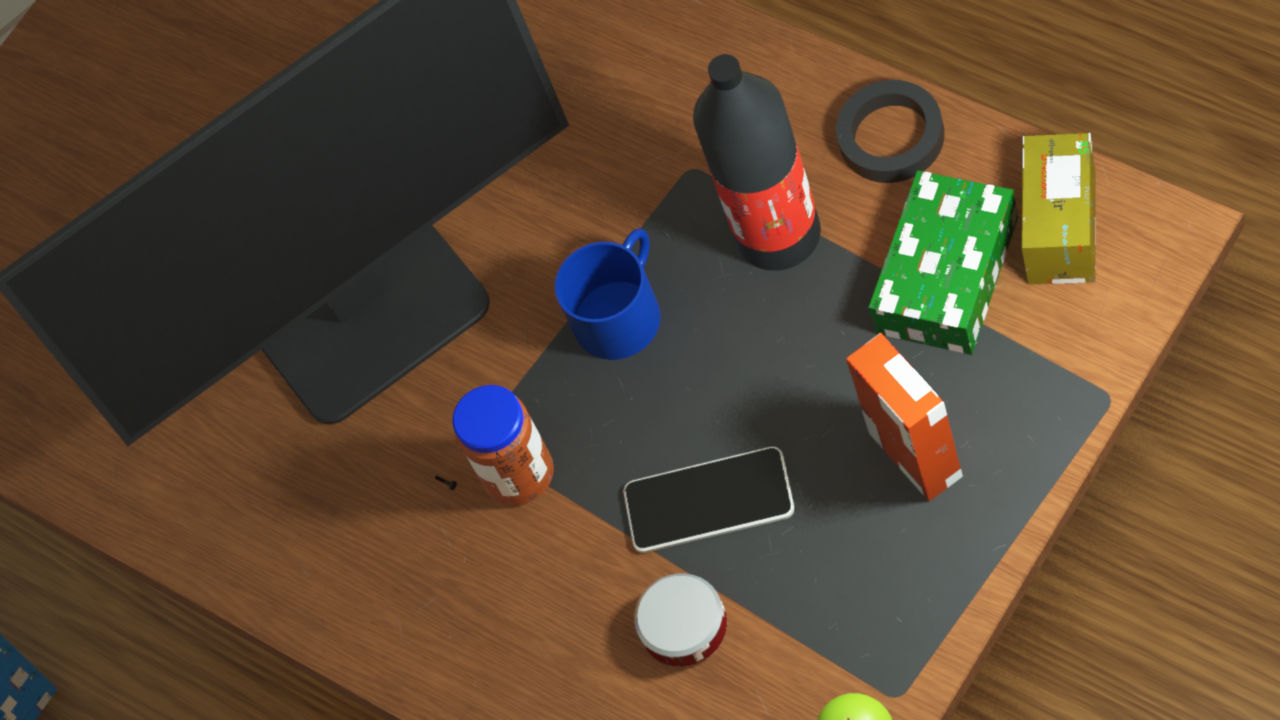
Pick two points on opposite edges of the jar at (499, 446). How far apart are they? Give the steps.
Actual size ≈ 7.2 cm
Endpoints: (470, 464), (534, 426)
Size in the image = √((534 − 470)² + (464 − 426)²) = 74 px
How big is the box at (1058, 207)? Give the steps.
Actual size ≈ 14.5 cm
Endpoints: (1058, 134), (1058, 282)
Size in the image = 282 − 134 = 148 px
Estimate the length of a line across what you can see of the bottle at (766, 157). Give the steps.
Actual size ≈ 8.5 cm
Endpoints: (712, 175), (797, 147)
Size in the image = √((797 − 712)² + (175 − 147)²) = 89 px
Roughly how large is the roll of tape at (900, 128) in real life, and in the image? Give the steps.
Actual size ≈ 10.6 cm
Endpoints: (839, 144), (941, 118)
Size in the image = √((941 − 839)² + (144 − 118)²) = 105 px
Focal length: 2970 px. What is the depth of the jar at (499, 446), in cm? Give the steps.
Depth = focal length × actual size ÷ size in the image = 2970 × 7.2 ÷ 74 = 289.0 cm
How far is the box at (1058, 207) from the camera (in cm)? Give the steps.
Depth = focal length × actual size ÷ size in the image = 2970 × 14.5 ÷ 148 = 291.0 cm
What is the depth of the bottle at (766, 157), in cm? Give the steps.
Depth = focal length × actual size ÷ size in the image = 2970 × 8.5 ÷ 89 = 283.7 cm
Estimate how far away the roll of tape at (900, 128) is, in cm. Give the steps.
Depth = focal length × actual size ÷ size in the image = 2970 × 10.6 ÷ 105 = 299.8 cm
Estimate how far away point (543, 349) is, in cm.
302.0
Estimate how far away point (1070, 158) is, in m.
2.910
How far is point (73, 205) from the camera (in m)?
3.223
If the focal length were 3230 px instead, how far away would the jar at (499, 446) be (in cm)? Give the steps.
Depth = focal length × actual size ÷ size in the image = 3230 × 7.2 ÷ 74 = 314.3 cm
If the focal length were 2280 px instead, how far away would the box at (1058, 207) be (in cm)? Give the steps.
Depth = focal length × actual size ÷ size in the image = 2280 × 14.5 ÷ 148 = 223.4 cm
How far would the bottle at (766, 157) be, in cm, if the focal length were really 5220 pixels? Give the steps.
Depth = focal length × actual size ÷ size in the image = 5220 × 8.5 ÷ 89 = 498.5 cm
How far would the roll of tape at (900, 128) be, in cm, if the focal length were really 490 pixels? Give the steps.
Depth = focal length × actual size ÷ size in the image = 490 × 10.6 ÷ 105 = 49.5 cm
